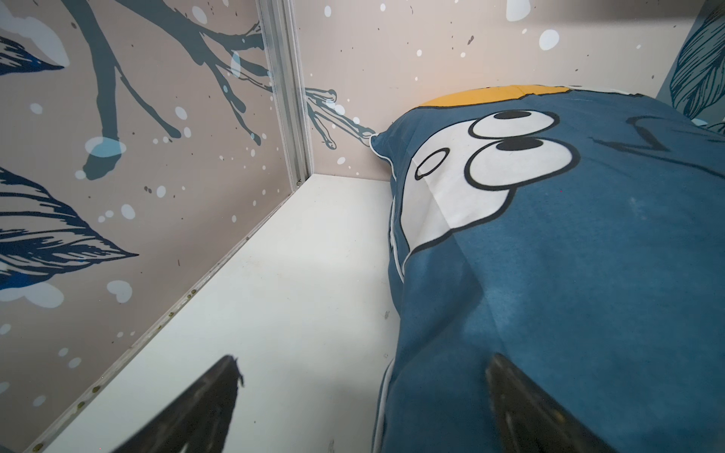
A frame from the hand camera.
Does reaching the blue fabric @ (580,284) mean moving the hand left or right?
Right.
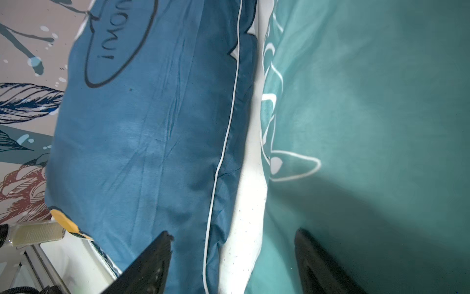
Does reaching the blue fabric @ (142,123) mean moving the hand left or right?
Left.
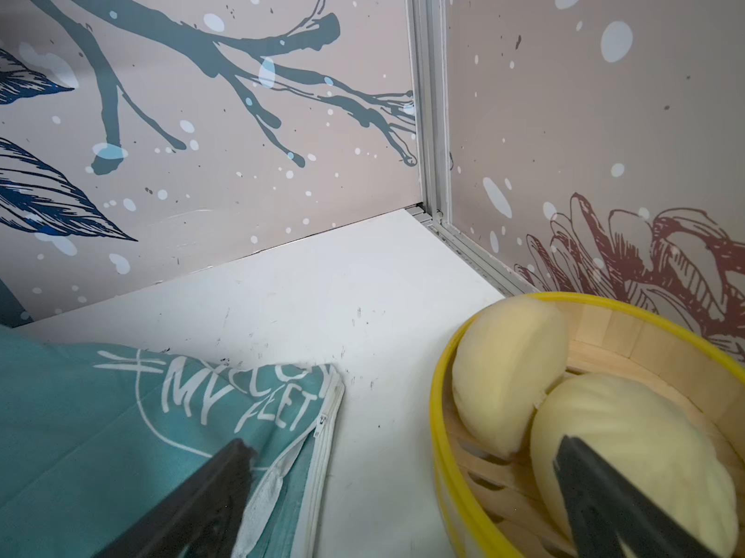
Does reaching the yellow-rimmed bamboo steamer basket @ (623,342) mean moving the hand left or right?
Right.
